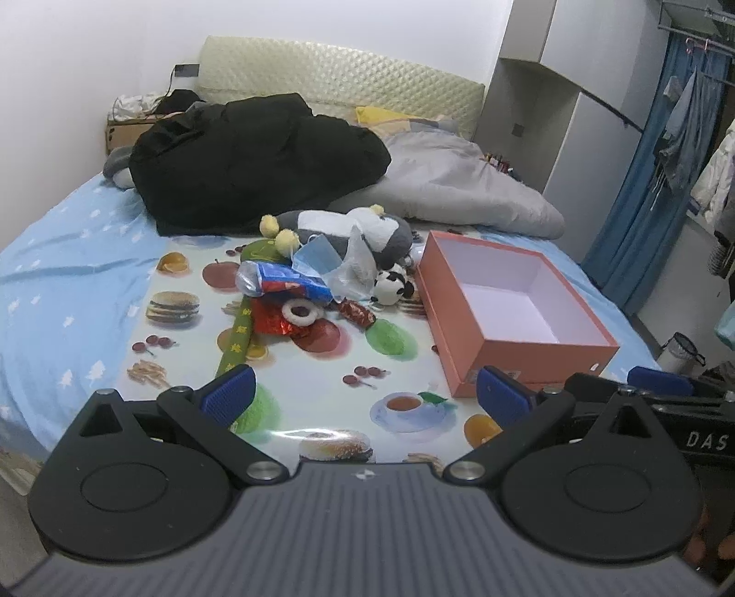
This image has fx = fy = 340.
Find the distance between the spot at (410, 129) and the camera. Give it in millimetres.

~1562 mm

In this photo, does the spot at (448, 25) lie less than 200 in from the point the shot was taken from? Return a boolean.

true

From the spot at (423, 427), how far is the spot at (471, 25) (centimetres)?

~238.8 cm

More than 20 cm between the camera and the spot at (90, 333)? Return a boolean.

true

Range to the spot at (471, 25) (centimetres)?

~170.6 cm

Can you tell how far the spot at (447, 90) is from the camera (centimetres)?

~189.2 cm

